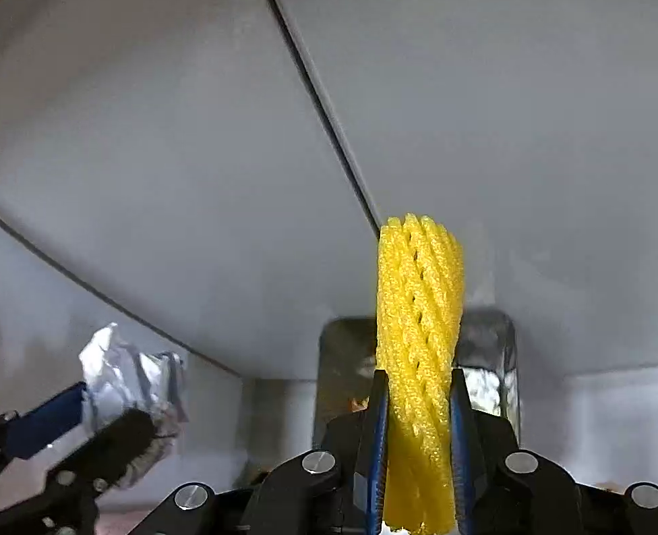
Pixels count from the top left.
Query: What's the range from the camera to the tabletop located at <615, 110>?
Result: about 15.2 cm
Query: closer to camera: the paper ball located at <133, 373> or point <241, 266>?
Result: the paper ball located at <133, 373>
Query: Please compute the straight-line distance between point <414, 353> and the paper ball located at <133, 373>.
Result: about 11.9 cm
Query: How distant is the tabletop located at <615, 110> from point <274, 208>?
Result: about 21.1 cm
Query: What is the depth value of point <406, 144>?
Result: about 20.5 cm
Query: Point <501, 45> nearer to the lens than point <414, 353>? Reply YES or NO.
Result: NO
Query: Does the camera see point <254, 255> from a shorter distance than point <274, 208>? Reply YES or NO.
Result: NO
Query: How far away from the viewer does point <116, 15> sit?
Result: about 14.7 cm
